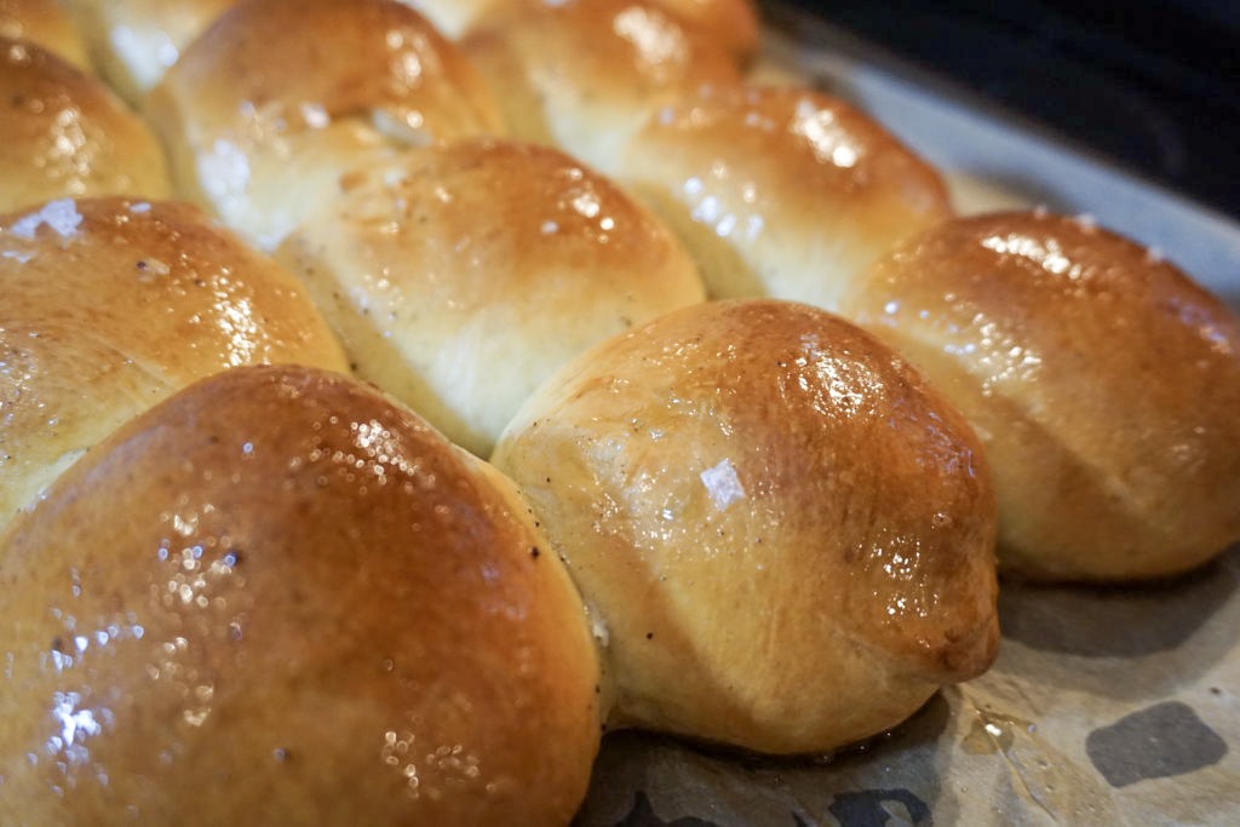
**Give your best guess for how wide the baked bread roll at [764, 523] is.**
roughly 6.8 centimeters

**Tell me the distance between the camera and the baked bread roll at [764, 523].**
roughly 20.6 centimeters

